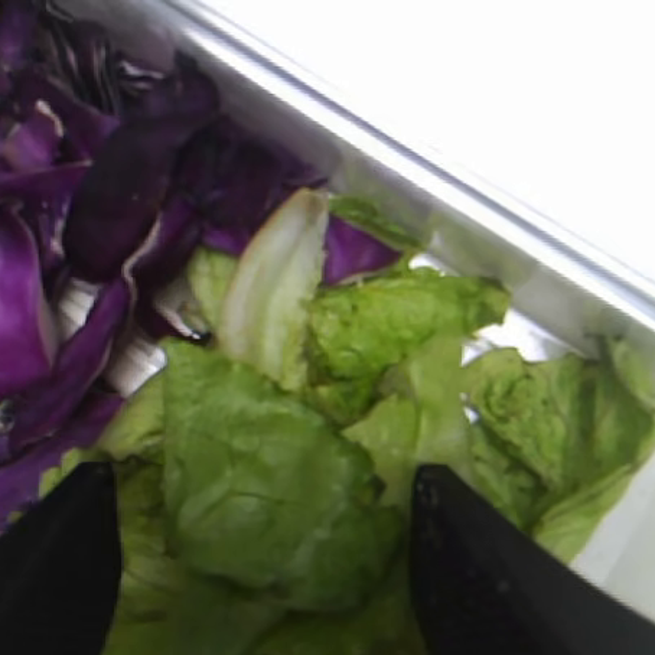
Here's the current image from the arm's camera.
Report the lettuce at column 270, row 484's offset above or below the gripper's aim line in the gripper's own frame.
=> up 0.2 in
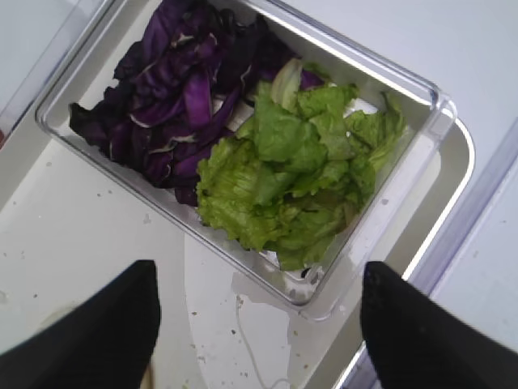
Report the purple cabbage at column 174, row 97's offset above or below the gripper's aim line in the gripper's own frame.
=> up 1.2 in
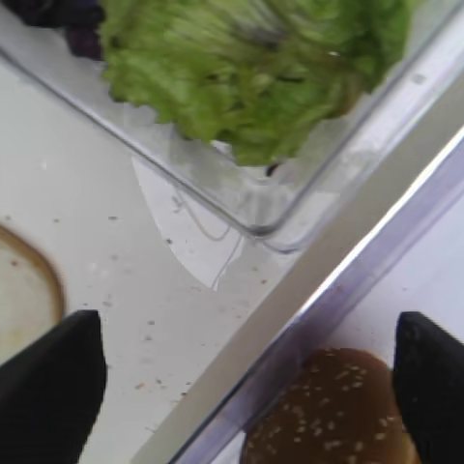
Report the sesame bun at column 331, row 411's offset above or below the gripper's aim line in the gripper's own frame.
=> down 2.1 in
